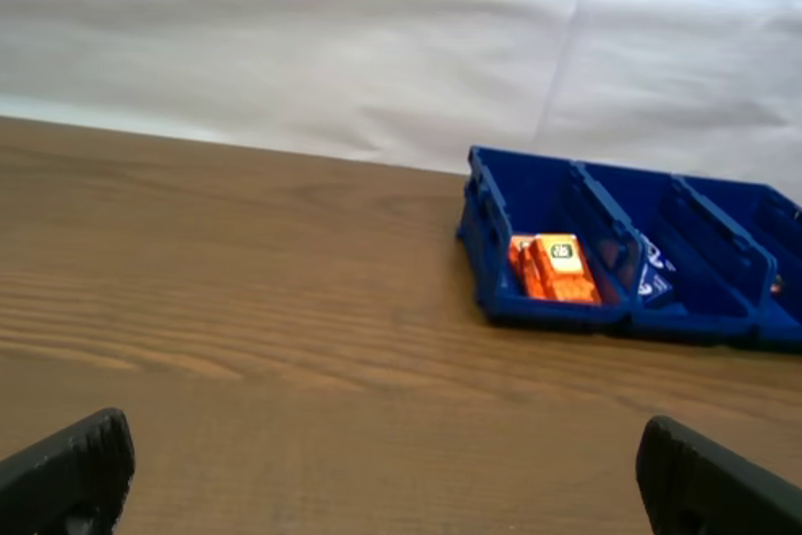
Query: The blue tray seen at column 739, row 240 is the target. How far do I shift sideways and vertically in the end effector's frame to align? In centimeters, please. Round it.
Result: Move the gripper 26 centimeters right and 9 centimeters down.
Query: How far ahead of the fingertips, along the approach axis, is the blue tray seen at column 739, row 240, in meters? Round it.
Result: Estimated 0.30 meters.
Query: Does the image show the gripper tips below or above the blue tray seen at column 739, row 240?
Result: The gripper tips appear below the blue tray seen at column 739, row 240 in the image.
